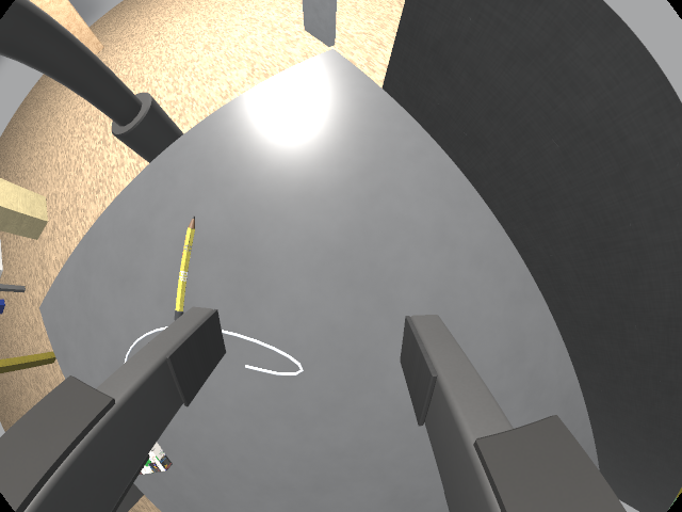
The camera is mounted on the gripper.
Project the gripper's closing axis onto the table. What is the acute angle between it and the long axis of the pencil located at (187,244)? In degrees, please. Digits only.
84
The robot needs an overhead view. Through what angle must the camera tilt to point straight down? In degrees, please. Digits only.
8
